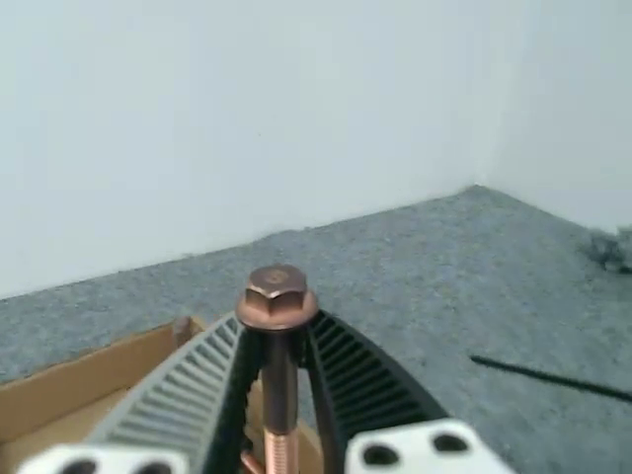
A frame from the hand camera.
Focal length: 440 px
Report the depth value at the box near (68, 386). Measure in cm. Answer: 31.6 centimetres.
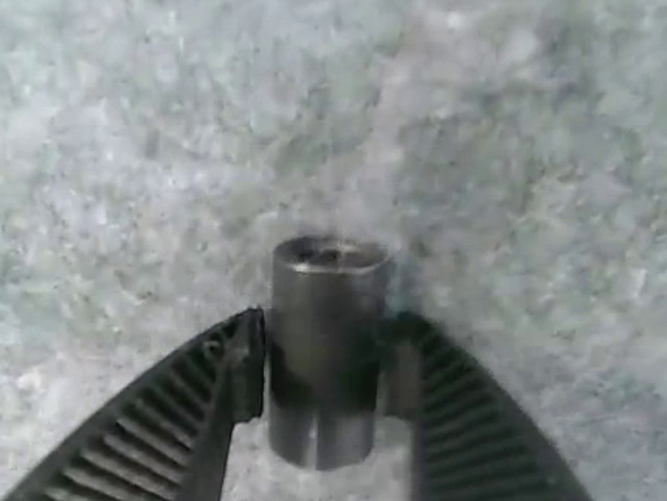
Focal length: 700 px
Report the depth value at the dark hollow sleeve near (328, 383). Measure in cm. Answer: 11.2 centimetres.
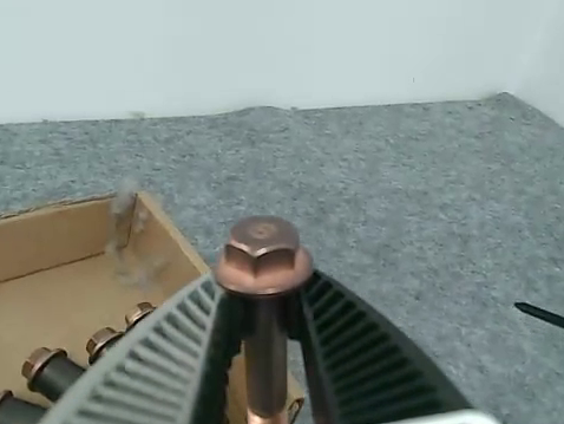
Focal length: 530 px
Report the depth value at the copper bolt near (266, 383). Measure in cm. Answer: 13.2 centimetres.
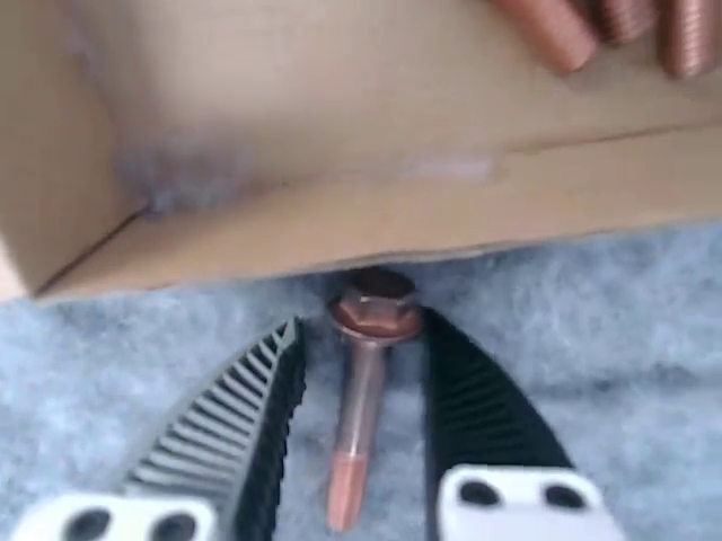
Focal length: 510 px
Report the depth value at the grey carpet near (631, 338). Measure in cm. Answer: 11.9 centimetres.
